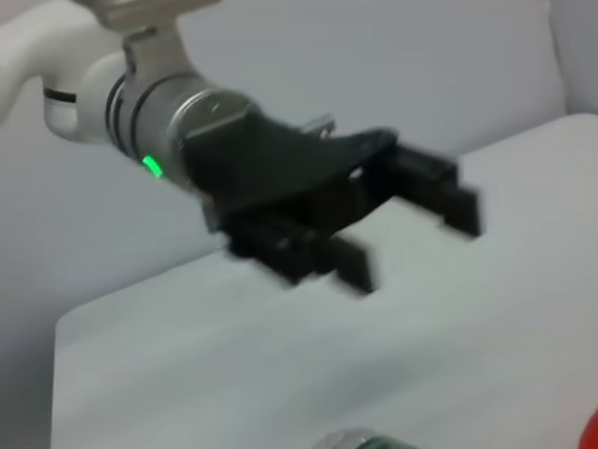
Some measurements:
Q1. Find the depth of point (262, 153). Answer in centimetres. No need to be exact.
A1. 41 cm.

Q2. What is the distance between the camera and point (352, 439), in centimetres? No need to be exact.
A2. 41 cm.

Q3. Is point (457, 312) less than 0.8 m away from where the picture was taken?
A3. Yes.

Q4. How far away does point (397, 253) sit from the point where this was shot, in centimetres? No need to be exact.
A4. 75 cm.

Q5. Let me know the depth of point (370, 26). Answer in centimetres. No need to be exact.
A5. 87 cm.

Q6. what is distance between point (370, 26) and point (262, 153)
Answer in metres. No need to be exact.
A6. 0.50 m.

